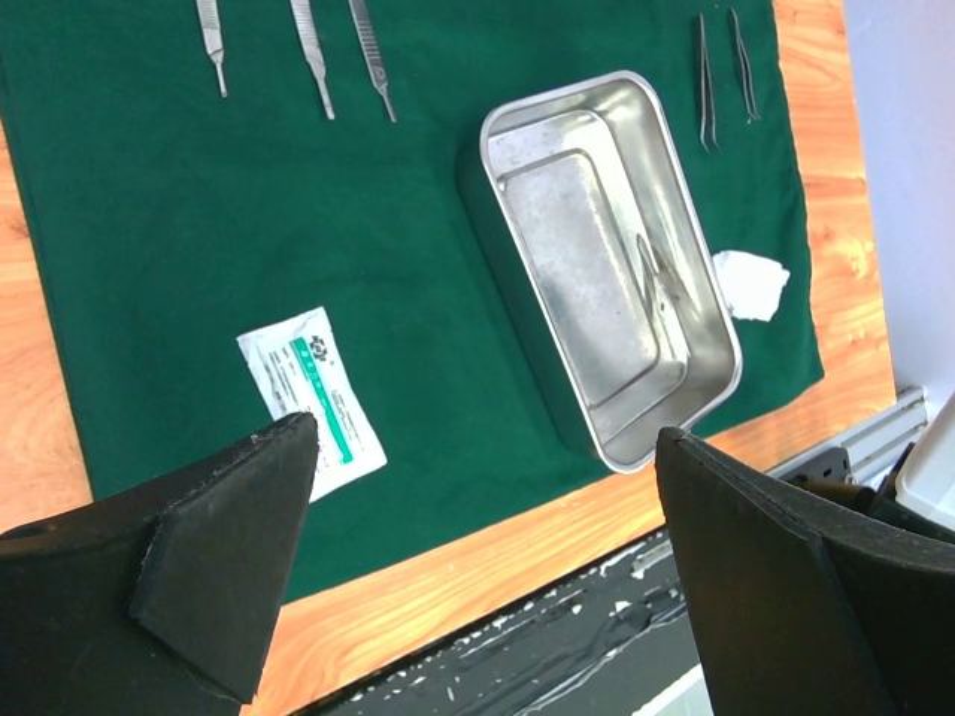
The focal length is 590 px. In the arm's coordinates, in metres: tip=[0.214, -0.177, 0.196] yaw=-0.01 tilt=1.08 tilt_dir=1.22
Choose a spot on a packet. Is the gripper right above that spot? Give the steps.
Packet: at (311, 391)
Going straight down, the gripper lands at: (300, 427)
Error right in the picture ≈ 0.004 m
Error up in the picture ≈ 0.019 m
Picture right, in the arm's axes = (cos(yaw), sin(yaw)) = (cos(-0.01), sin(-0.01)) = (1.000, -0.010)
Picture up, in the arm's axes = (-sin(yaw), cos(yaw)) = (0.010, 1.000)
Move = error right * picture right + error up * picture up = 0.004 * (1.000, -0.010) + 0.019 * (0.010, 1.000) = (0.004, 0.019) m
Target = tip + move = (0.214, -0.177) + (0.004, 0.019) = (0.218, -0.158) m
Length of the move = sqrt(0.004^2 + 0.019^2) = 0.019 m
Lined up (within 0.02 m)? 0.019 < 0.02, so yes
